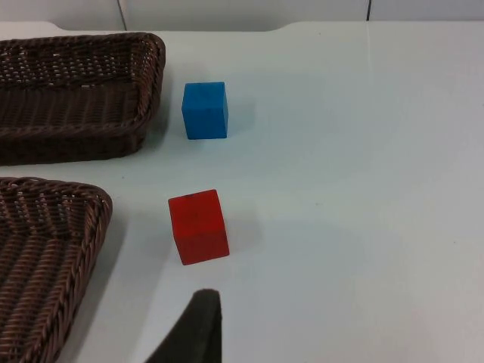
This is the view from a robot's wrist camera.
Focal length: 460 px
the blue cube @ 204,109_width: 0.053 metres.
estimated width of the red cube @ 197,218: 0.047 metres.
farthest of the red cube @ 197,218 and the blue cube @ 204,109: The blue cube.
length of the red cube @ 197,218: 0.066 metres.
